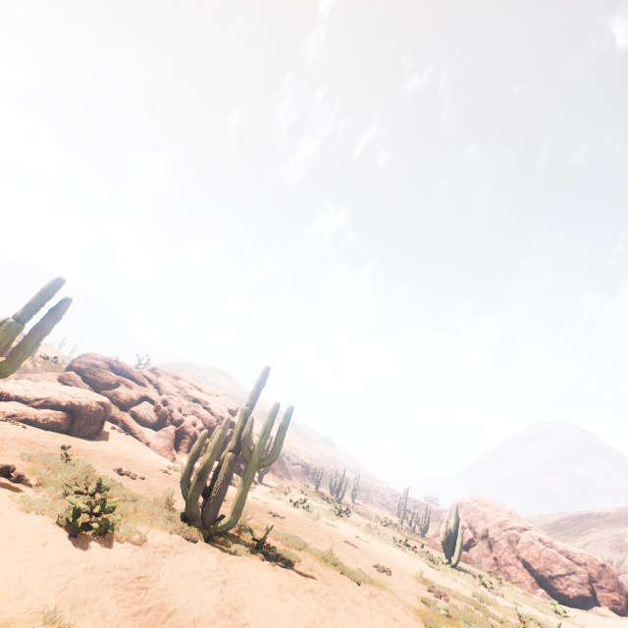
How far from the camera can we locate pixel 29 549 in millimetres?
3598

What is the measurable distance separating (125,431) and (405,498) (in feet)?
134

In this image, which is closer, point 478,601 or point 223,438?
point 223,438

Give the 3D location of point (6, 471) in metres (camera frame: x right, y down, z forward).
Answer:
(-5.51, 2.82, 5.62)

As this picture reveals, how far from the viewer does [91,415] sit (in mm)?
12016

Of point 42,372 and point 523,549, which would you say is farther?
point 523,549

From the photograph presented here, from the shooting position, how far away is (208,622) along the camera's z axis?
140 inches

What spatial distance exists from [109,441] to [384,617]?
1196 centimetres

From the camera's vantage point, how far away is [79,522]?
15.0ft

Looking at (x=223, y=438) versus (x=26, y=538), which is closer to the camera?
(x=26, y=538)

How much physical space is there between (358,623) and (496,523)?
2468 centimetres

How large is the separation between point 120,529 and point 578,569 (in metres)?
27.1

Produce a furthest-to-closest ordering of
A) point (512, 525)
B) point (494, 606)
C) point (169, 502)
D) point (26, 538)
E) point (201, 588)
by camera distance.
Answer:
point (512, 525) → point (494, 606) → point (169, 502) → point (201, 588) → point (26, 538)

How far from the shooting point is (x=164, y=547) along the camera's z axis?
5.16 meters

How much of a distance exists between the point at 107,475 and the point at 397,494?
68603 mm

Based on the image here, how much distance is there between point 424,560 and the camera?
14.6 m

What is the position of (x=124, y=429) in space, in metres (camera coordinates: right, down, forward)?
(-9.34, 5.67, 15.45)

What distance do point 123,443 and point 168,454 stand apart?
265 centimetres

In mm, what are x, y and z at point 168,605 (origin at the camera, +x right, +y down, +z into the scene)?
(-1659, 3323, 3574)

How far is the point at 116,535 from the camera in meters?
4.77

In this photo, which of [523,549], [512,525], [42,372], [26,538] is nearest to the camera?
[26,538]

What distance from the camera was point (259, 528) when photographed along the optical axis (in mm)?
8977

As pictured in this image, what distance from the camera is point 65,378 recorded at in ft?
54.0
